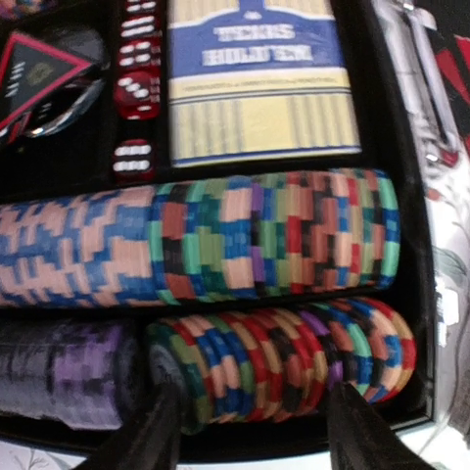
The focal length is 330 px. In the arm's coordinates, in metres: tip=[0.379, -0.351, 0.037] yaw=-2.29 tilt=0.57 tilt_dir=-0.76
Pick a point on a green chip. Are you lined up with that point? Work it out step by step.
Green chip: pixel (172, 361)
Where the gripper would land: (254, 399)
Error right in the image ≈ -0.025 m
Error up in the image ≈ 0.012 m
Image right, in the arm's axes = (cos(yaw), sin(yaw)) = (cos(-2.29), sin(-2.29)) = (-0.659, -0.752)
Image up, in the arm's axes = (-sin(yaw), cos(yaw)) = (0.752, -0.659)
Move = error right × image right + error up × image up = -0.025 × (-0.659, -0.752) + 0.012 × (0.752, -0.659) = (0.025, 0.011) m
Target = tip + move = (0.379, -0.351) + (0.025, 0.011) = (0.404, -0.340) m
Distance to move = √(0.025² + 0.011²) = 0.027 m
Lined up (within 0.02 m)? 0.027 ≥ 0.02, so no
